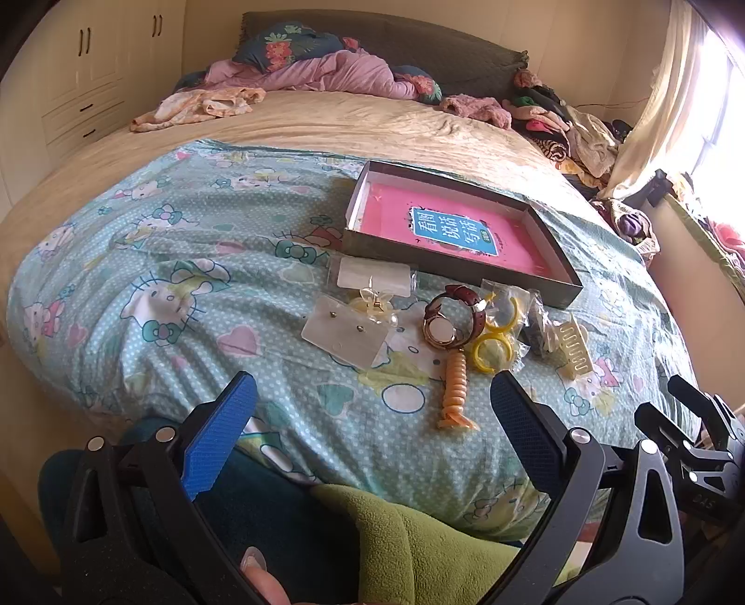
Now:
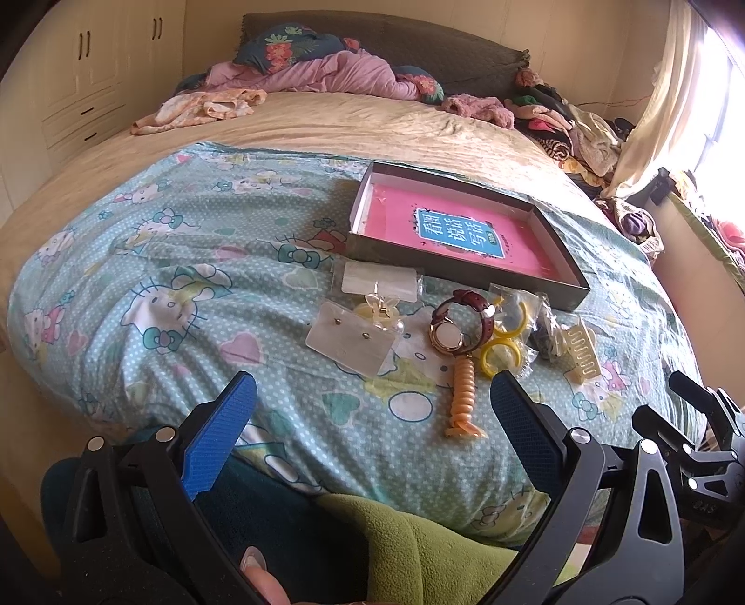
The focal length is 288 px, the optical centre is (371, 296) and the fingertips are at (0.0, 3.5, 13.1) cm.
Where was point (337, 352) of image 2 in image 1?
[332, 344]
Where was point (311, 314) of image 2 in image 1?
[307, 307]
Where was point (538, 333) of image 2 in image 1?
[529, 329]
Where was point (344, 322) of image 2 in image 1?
[339, 315]
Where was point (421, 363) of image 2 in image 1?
[414, 357]
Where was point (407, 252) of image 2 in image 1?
[402, 248]
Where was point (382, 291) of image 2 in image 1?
[376, 286]
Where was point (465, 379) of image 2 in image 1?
[457, 372]
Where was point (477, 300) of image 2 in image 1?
[468, 295]
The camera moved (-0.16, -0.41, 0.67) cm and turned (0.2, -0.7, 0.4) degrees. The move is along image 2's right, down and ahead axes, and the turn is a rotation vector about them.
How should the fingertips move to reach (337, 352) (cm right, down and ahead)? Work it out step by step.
Match in image 1: (332, 344)
Lens distortion: small
Without the rotation = (332, 344) rotated by (-0.2, 0.7, -0.4) degrees = (336, 345)
Disparity in y = 345 − 352 = -7 px, too small to triangulate
Depth ≈ 22.5 cm
Right of the camera = (x − centre x) × depth ÷ focal length = (337 − 371) × 22.5 ÷ 288 = -2.7 cm
Down from the camera = (y − centre y) × depth ÷ focal length = (352 − 296) × 22.5 ÷ 288 = 4.4 cm
From the fingertips = (right, down, depth) − fingertips = (-2.7, 4.4, 22.5) − (0.0, 3.5, 13.1) = (-2.7, 0.9, 9.4) cm
Would the fingertips close on that exact spot? no
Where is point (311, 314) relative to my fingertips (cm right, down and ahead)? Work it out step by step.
Match in image 1: (307, 307)
Lens distortion: small
Without the rotation = (307, 307) rotated by (-0.2, 0.7, -0.4) degrees = (311, 308)
Disparity in y = 308 − 314 = -6 px, too small to triangulate
Depth ≈ 25.1 cm
Right of the camera ≈ -5.4 cm
Down from the camera ≈ 1.5 cm
From the fingertips = (right, down, depth) − fingertips = (-5.4, 1.5, 25.1) − (0.0, 3.5, 13.1) = (-5.4, -2.0, 12.0) cm
Would the fingertips close on that exact spot? no
